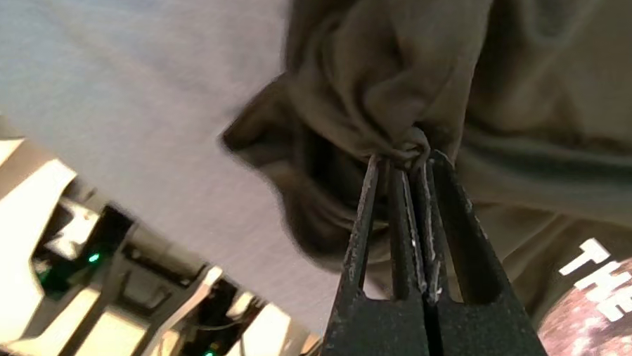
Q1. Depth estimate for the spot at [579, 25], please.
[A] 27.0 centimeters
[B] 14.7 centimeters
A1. B

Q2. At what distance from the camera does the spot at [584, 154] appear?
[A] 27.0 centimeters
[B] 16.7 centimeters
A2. B

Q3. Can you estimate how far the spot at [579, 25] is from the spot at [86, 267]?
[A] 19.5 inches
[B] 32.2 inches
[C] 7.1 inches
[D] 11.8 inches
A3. B

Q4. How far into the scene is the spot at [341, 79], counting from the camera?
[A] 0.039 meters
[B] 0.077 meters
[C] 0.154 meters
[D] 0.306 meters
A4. C

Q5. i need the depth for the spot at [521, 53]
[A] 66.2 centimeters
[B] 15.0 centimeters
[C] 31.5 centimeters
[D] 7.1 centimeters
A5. B

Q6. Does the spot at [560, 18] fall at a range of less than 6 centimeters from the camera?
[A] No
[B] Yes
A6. A

